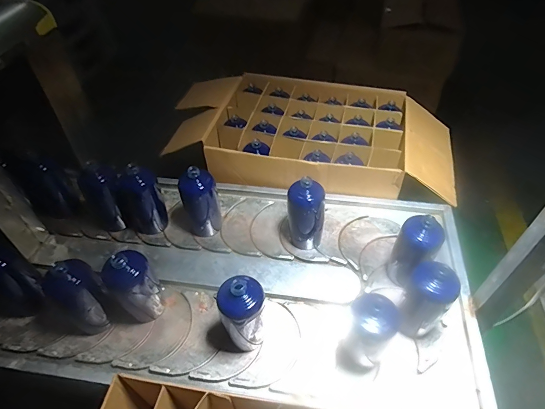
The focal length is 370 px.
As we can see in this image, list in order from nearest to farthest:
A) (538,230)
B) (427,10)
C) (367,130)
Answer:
(538,230), (367,130), (427,10)

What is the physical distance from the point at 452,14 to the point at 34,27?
1725mm

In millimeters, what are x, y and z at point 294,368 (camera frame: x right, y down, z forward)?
(43, 317, 711)

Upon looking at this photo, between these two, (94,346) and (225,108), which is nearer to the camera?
(94,346)

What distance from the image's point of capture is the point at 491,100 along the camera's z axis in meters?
1.75

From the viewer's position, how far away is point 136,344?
2.444 ft

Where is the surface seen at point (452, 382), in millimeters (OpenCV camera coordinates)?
(337, 333, 676)

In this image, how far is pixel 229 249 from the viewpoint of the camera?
90.4 cm

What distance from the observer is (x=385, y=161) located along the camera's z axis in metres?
0.97

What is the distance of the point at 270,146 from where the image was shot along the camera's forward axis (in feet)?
3.29

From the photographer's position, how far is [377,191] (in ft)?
3.18

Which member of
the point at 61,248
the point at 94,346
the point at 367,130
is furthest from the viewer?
the point at 367,130

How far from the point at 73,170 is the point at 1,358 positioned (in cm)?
45.1

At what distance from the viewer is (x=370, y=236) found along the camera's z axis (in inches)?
35.84

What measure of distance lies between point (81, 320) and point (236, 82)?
2.649 feet

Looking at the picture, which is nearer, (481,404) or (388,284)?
(481,404)

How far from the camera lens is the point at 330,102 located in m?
1.14

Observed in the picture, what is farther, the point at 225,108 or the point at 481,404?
the point at 225,108

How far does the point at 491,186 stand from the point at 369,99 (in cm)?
108.1

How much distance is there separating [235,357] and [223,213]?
0.38 m

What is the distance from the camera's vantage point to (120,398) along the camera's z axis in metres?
0.60

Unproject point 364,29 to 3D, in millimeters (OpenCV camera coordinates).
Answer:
(437, -828, 1725)

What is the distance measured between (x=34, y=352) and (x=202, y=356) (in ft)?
1.06
